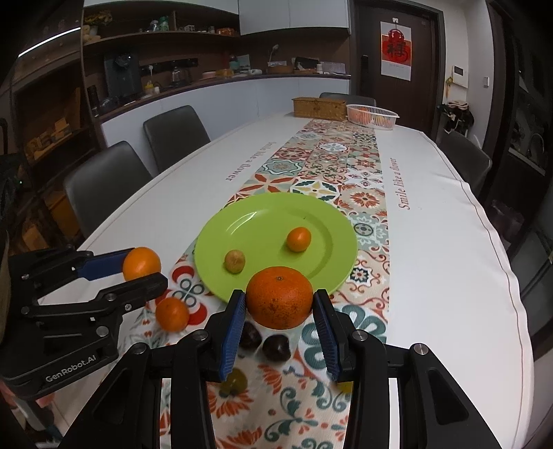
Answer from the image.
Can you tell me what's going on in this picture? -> A black gripper is holding a round orange fruit above a long dining table with a green plate and a patterned runner, in a room with dark chairs and shelves.
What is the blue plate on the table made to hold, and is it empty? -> The plate is green rather than blue, and it has a couple of small round items on it.
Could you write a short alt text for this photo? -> Robot gripper holding an orange fruit over a dining table with a colourful patterned runner.
Verify: width of the small kumquat at [299, 238] > 2 centimeters? Format: JSON -> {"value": true}
